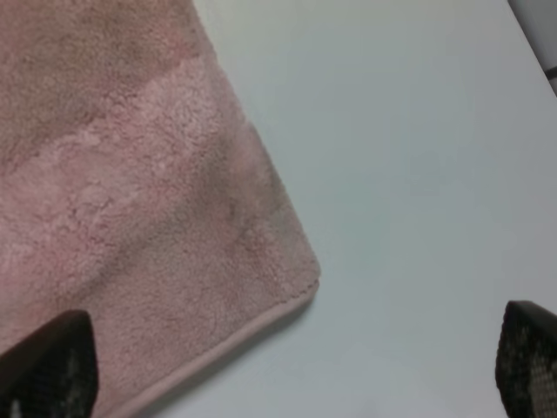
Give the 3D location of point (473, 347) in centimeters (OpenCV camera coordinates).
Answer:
(10.8, 7.6, 30.0)

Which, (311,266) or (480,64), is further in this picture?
(480,64)

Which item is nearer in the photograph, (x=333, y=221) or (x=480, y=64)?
(x=333, y=221)

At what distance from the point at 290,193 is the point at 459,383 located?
143 millimetres

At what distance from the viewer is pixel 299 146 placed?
0.879 ft

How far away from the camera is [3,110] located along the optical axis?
193 mm

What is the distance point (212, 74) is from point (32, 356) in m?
0.15

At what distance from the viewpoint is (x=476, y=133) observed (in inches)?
12.52

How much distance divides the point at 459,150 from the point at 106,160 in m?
0.20

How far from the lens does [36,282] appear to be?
0.19 meters

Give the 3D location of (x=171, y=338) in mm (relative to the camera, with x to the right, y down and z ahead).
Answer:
(-42, 50, 207)

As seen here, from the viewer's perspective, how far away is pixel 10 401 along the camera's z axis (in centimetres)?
9.1

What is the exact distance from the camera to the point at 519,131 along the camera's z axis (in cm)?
33.4

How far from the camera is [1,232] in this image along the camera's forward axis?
19.1 cm

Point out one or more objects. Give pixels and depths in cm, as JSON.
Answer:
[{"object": "towel", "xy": [123, 192], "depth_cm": 20.6}]

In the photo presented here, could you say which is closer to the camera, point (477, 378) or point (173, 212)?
point (173, 212)

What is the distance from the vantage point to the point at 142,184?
209 millimetres

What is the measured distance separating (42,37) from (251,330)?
14.0cm
